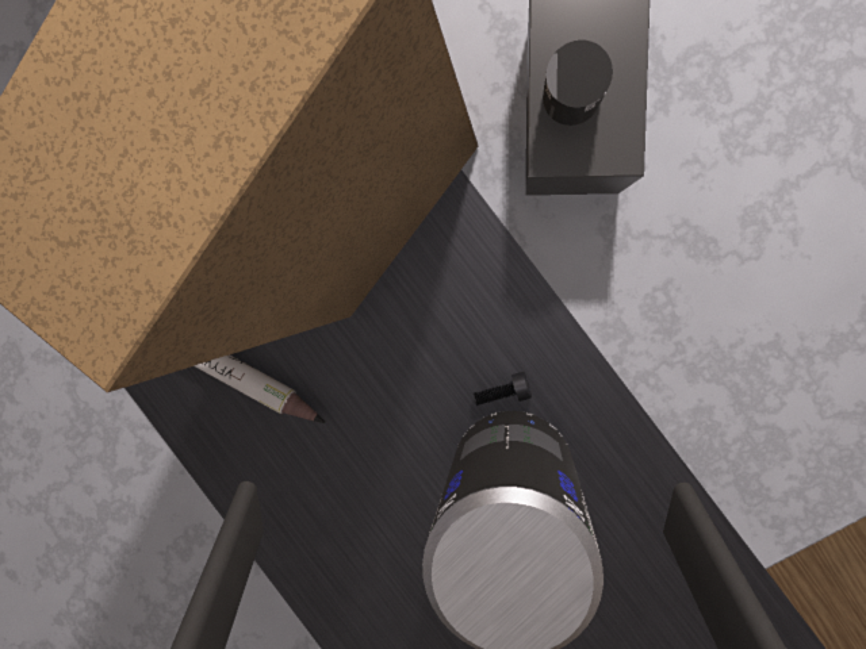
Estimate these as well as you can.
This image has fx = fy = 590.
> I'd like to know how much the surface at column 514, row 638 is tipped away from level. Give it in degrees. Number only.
0
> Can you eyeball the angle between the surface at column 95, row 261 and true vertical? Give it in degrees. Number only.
90
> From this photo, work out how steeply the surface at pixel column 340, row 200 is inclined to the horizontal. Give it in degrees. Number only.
90
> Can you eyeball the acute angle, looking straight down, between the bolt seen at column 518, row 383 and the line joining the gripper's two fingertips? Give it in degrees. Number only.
18
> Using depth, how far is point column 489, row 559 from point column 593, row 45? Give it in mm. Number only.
193
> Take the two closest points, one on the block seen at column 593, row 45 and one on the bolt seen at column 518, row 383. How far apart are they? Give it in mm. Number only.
95
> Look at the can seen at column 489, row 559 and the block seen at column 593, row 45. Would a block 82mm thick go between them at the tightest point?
Yes.
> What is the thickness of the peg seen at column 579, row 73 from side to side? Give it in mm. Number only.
24
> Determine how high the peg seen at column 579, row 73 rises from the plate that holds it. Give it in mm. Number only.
29
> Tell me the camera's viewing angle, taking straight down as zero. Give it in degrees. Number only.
10
